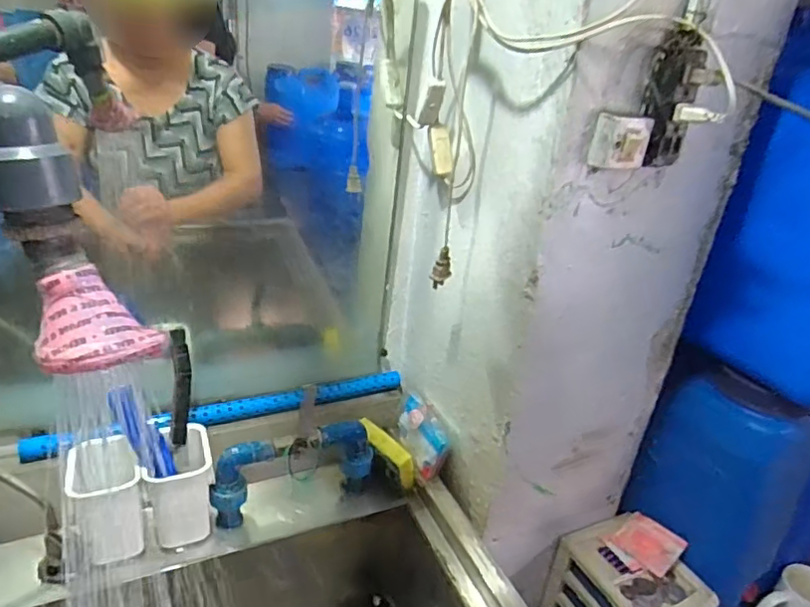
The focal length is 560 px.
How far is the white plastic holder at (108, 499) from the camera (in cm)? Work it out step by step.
Edges: (95, 438), (117, 562)
Real span ≈ 13.7 cm
Span in the image = √((117 − 95)² + (562 − 438)²) = 126 px
Depth = focal length × real span ÷ span in the image = 560 × 13.7 ÷ 126 = 60.9 cm
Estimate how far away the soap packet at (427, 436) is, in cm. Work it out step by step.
Edges: (406, 396), (441, 469)
Real span ≈ 11.1 cm
Span in the image = √((441 − 406)² + (469 − 396)²) = 81 px
Depth = focal length × real span ÷ span in the image = 560 × 11.1 ÷ 81 = 76.7 cm
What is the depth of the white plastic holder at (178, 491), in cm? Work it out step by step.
Edges: (188, 425), (210, 534)
Real span ≈ 12.8 cm
Span in the image = √((210 − 188)² + (534 − 425)²) = 111 px
Depth = focal length × real span ÷ span in the image = 560 × 12.8 ÷ 111 = 64.6 cm
